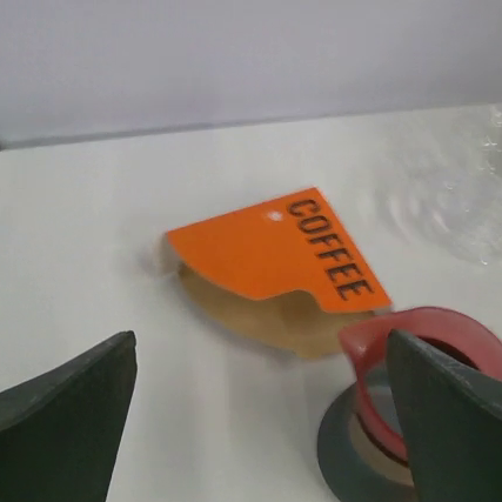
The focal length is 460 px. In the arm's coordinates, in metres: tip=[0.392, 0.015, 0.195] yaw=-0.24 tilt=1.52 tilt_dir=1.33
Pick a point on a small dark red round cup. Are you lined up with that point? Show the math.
Small dark red round cup: pixel (459, 335)
Spot straight below the gripper: (272, 480)
Offset right in the picture: about 0.094 m
Offset up in the picture: about 0.038 m
Picture right, in the arm's axes = (cos(yaw), sin(yaw)) = (cos(-0.24), sin(-0.24)) = (0.971, -0.238)
Picture up, in the arm's axes = (-sin(yaw), cos(yaw)) = (0.238, 0.971)
Move = offset right * picture right + offset up * picture up = 0.094 * (0.971, -0.238) + 0.038 * (0.238, 0.971) = (0.100, 0.015) m
New position = tip + move = (0.392, 0.015) + (0.100, 0.015) = (0.492, 0.030) m
Length of the move = sqrt(0.100^2 + 0.015^2) = 0.101 m
Lined up (within 0.02 m)? 0.101 >= 0.02, so no
